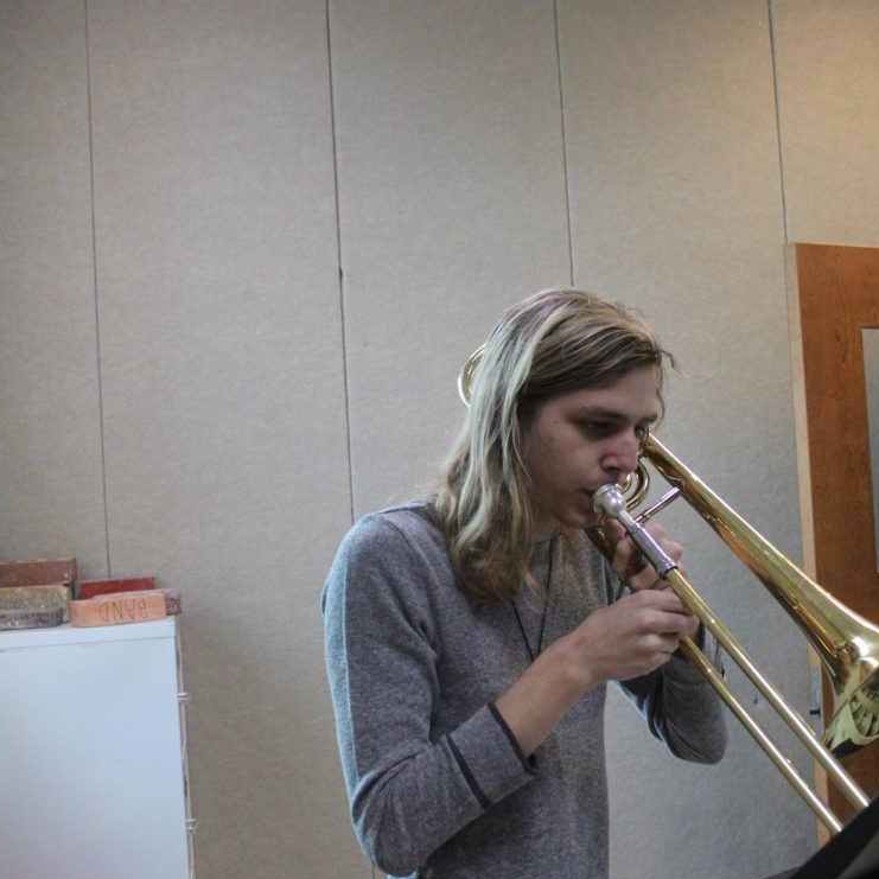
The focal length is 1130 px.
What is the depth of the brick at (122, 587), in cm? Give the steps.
Endpoints: (78, 591), (157, 582)
Real span ≈ 17.8 cm
Apparent span = √((157 - 78)² + (591 - 582)²) = 80 px
Depth = focal length · real span / apparent span = 1130 · 17.8 / 80 = 251.4 cm
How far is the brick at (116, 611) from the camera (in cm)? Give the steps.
Endpoints: (68, 613), (179, 603)
Real span ≈ 22.6 cm
Apparent span = √((179 - 68)² + (613 - 603)²) = 111 px
Depth = focal length · real span / apparent span = 1130 · 22.6 / 111 = 230.1 cm
